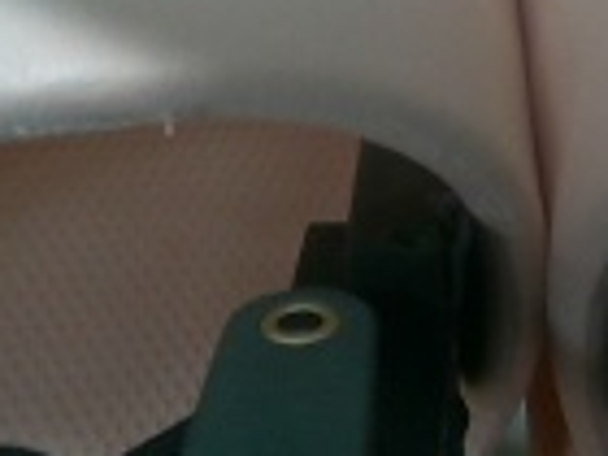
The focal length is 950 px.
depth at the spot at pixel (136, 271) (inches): 6.5
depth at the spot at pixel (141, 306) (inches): 6.3
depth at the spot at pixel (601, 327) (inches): 3.3
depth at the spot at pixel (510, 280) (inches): 3.4
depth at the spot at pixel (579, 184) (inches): 3.3
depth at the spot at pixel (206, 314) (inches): 6.2
